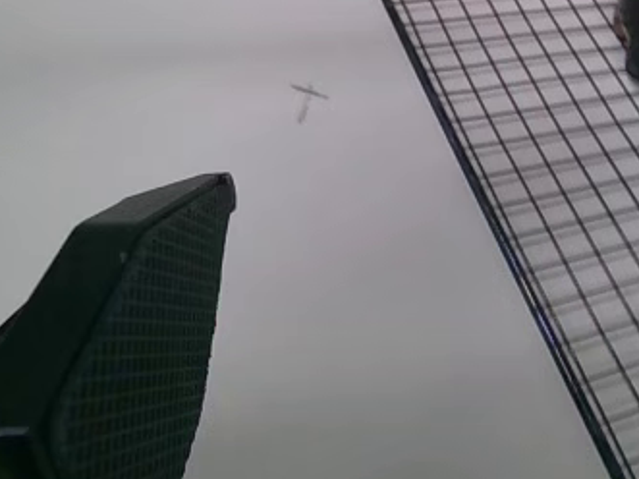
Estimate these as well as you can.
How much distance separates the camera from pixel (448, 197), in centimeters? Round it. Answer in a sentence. The distance between the lens and pixel (448, 197) is 25cm.
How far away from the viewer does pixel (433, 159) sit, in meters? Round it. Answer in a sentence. The distance between the lens and pixel (433, 159) is 0.26m.
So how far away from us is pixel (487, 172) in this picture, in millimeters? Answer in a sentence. Along the camera's viewing axis, pixel (487, 172) is 256mm out.
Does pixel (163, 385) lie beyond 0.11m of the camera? no
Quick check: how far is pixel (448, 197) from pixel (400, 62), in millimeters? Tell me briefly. Straight-line distance, pixel (448, 197) to pixel (400, 62): 62mm.
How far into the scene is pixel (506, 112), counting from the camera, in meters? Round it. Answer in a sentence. The camera is separated from pixel (506, 112) by 0.27m.
